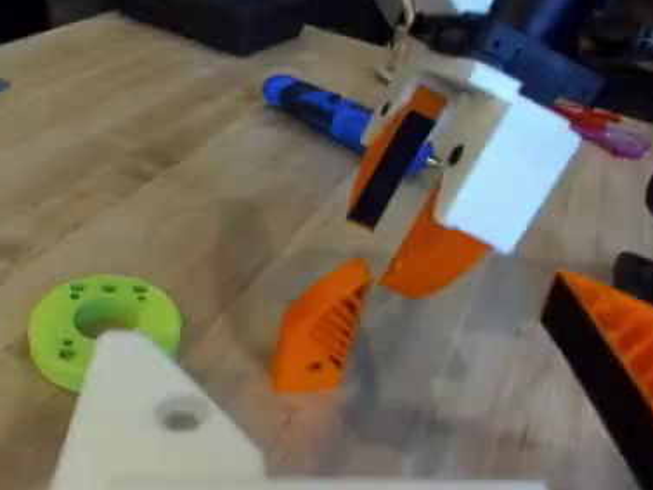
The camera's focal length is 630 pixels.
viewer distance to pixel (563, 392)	424 millimetres.
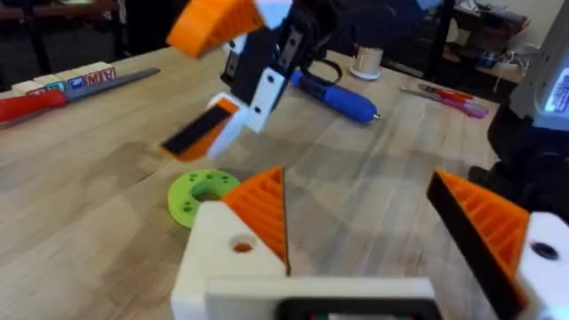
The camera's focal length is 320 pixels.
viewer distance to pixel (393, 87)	803 millimetres.
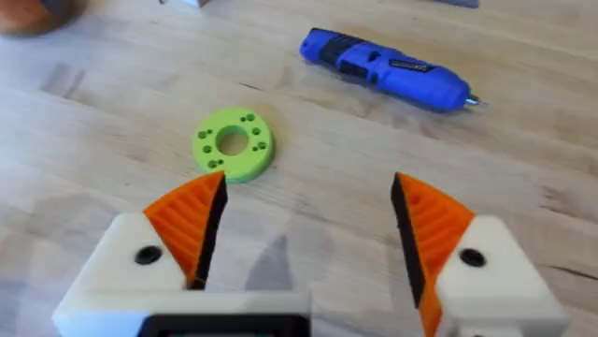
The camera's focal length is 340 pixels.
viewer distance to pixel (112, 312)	118 millimetres.
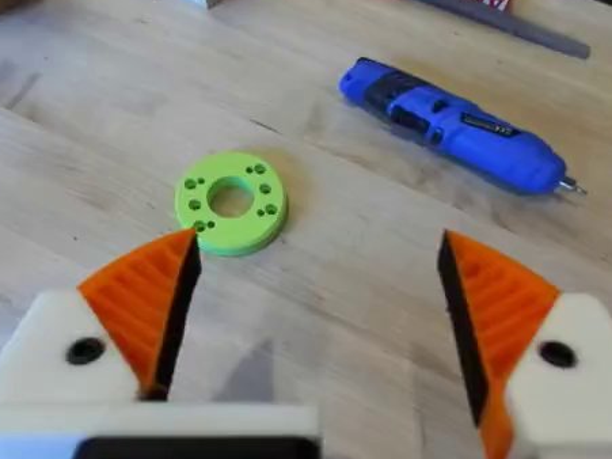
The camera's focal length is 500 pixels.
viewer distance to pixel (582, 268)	409 millimetres.
